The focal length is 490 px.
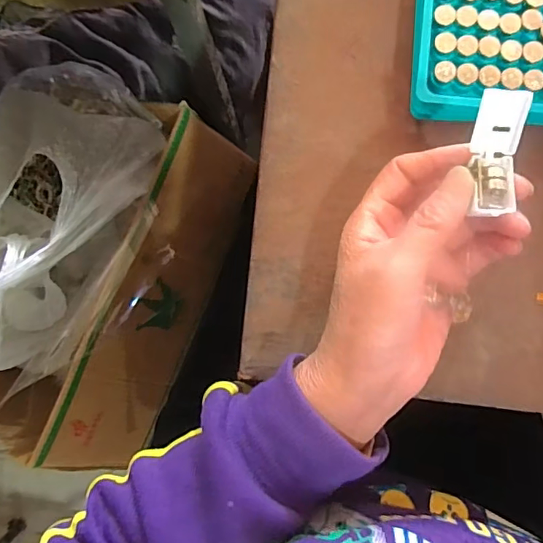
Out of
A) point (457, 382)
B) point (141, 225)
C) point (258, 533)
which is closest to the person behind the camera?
point (258, 533)

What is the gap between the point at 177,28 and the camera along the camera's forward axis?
1.725 ft

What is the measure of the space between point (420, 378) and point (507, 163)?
0.11 meters

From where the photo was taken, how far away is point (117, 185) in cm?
43.7

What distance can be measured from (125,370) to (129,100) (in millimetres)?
334

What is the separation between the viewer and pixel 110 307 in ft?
1.69

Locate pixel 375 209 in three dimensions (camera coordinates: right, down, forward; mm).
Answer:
(52, -31, 247)

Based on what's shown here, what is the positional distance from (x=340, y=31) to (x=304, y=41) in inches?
0.88

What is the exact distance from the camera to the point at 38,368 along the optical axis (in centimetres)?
47.2

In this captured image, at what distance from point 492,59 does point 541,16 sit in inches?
1.31

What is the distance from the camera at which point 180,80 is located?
0.73m

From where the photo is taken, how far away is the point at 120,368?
21.61 inches

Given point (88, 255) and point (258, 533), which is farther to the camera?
point (88, 255)

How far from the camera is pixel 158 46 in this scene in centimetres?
71.8

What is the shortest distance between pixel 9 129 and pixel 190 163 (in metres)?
0.18

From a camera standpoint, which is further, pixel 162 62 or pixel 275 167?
pixel 162 62

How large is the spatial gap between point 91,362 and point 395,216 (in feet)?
1.29

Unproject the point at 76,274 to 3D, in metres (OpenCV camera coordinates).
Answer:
(-0.226, 0.003, 0.564)

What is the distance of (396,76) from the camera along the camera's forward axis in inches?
11.49

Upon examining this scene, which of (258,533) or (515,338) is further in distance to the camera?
(515,338)

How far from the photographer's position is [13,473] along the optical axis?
1.05 m

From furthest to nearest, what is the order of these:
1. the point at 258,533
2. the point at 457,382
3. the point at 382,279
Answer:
the point at 457,382 → the point at 258,533 → the point at 382,279

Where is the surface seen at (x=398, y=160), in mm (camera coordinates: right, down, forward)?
(64, -56, 248)
